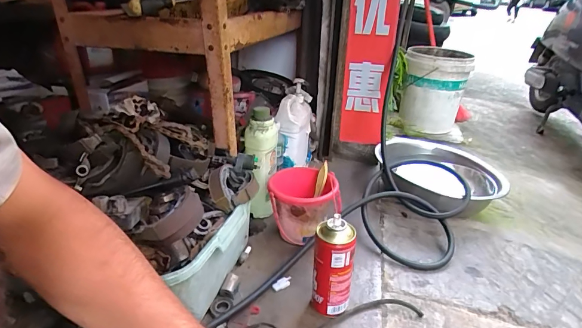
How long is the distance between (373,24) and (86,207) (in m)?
1.00

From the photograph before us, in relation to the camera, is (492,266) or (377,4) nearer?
(492,266)

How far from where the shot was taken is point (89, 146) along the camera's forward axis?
542 mm

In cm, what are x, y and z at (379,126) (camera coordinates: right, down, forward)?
(28.3, -12.0, 115.4)

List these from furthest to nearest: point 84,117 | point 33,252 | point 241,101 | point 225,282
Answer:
point 241,101 > point 225,282 > point 84,117 > point 33,252

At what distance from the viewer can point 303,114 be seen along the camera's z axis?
0.99 meters

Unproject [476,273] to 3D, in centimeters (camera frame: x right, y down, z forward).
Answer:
(40.0, 23.5, 77.5)

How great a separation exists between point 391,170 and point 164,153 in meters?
0.60

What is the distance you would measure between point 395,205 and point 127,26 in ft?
2.59

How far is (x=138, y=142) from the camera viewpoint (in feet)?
1.82

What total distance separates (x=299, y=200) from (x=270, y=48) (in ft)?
2.71

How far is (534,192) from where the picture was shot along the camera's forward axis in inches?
51.69

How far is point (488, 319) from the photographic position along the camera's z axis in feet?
2.17

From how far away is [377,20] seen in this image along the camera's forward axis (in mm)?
1090

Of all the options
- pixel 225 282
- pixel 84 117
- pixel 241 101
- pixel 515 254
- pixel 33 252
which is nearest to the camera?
pixel 33 252

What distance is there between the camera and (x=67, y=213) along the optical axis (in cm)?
32.3

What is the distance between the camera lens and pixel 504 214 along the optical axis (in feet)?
3.52

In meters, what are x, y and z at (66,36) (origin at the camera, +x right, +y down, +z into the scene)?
(-0.468, -0.265, 0.748)

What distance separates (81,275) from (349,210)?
2.055 feet

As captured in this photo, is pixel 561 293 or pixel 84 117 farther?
pixel 561 293

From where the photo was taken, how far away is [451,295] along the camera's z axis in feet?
2.31

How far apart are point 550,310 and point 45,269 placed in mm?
846

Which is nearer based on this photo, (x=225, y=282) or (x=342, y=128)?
(x=225, y=282)
